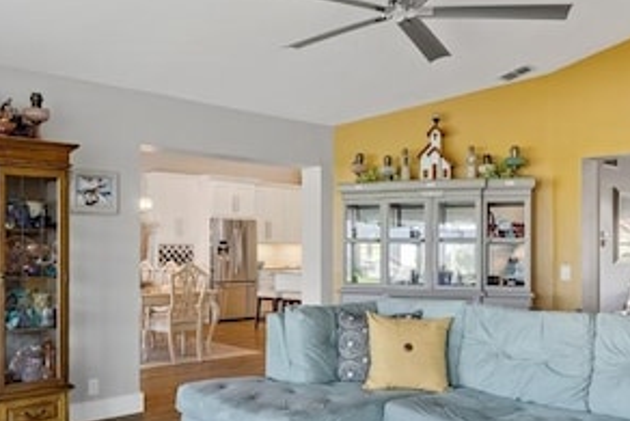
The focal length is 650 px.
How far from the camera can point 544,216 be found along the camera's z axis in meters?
5.85

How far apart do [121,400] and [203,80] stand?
2628 mm

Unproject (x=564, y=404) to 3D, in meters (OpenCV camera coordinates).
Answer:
(1.28, 1.01, 3.27)

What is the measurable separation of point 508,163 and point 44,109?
3910mm

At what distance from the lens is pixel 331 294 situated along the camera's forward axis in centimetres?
691

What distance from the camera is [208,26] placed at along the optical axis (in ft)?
14.3

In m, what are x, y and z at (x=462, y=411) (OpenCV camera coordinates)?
(0.74, 1.01, 3.16)

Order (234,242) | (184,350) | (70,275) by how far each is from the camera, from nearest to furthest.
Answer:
(70,275) → (184,350) → (234,242)

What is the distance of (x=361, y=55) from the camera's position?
5.18m

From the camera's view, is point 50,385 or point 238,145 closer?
point 50,385

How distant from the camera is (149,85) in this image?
206 inches

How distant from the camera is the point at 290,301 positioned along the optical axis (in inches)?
443

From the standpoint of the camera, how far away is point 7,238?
13.9ft

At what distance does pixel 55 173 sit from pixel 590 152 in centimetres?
427

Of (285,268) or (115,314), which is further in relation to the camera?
(285,268)

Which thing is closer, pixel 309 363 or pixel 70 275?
pixel 309 363

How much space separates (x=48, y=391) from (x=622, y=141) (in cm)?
478

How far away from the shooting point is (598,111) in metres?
5.57

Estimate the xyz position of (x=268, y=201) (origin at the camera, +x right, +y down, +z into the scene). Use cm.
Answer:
(-89, -12, 1238)

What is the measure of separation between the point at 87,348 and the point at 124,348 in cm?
30

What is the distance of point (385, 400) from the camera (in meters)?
3.42

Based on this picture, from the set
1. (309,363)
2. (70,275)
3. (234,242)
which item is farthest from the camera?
(234,242)

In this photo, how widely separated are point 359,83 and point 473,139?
51.8 inches
